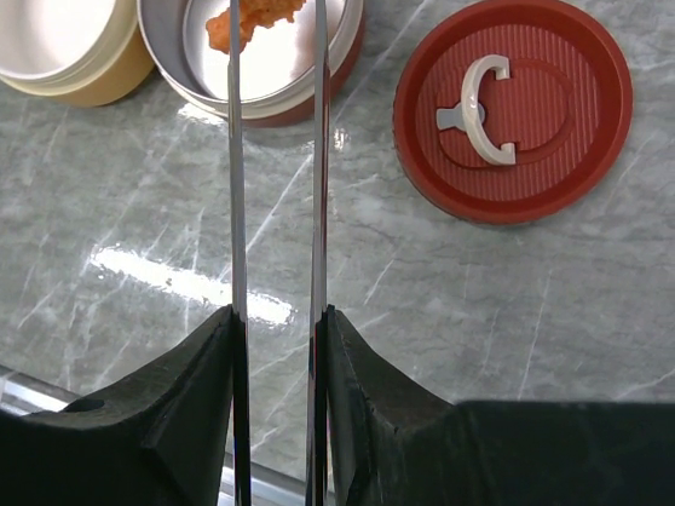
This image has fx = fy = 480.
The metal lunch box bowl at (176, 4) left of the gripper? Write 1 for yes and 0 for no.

1

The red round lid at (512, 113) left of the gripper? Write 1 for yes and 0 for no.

0

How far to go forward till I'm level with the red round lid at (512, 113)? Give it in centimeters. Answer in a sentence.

The approach depth from the fingertips to the red round lid at (512, 113) is about 13.3 cm.

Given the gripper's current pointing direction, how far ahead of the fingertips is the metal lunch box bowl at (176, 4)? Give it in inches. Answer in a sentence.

Looking down the gripper's axis, the fingertips are behind the metal lunch box bowl at (176, 4) by 7.9 in.

